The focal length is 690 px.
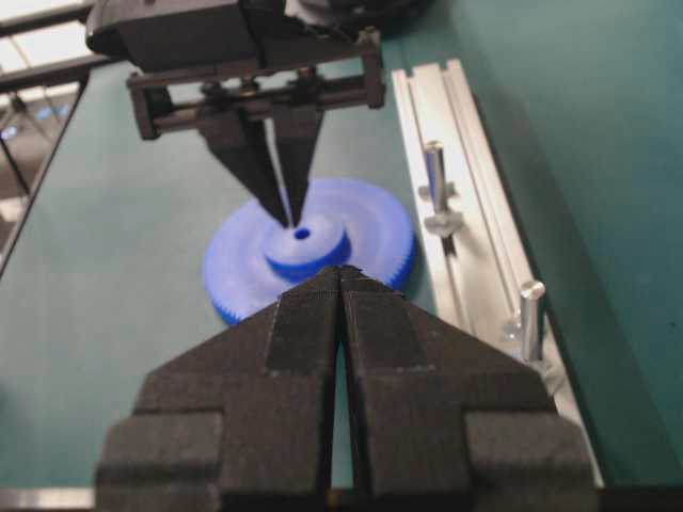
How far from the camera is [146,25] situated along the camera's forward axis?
1.041ft

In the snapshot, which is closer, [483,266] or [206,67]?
[206,67]

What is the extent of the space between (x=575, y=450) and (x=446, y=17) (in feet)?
2.301

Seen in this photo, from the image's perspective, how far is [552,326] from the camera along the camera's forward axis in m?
0.413

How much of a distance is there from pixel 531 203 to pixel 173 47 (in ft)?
0.914

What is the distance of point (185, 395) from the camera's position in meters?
0.089

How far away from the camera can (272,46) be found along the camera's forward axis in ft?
1.091

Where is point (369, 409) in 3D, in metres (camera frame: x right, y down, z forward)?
(0.004, 0.019, 0.090)

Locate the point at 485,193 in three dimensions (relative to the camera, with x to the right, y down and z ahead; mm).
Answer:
(103, -51, 485)

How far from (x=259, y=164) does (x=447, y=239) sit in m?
0.142

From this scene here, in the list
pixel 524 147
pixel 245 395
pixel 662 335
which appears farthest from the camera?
pixel 524 147

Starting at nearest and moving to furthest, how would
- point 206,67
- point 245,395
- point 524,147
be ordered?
point 245,395
point 206,67
point 524,147

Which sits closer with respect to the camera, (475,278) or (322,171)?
(475,278)

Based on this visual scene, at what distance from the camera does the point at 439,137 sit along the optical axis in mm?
542

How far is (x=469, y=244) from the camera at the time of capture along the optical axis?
0.451m

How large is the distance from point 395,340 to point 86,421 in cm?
37.8

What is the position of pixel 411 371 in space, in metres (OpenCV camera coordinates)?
(0.010, 0.015, 0.096)

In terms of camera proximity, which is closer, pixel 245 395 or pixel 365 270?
pixel 245 395

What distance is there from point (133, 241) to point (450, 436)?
20.09 inches

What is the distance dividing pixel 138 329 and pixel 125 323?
1.4cm

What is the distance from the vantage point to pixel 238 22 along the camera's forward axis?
31.3 cm

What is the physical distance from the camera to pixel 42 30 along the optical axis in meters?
0.943

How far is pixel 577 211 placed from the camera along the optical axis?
47.8cm
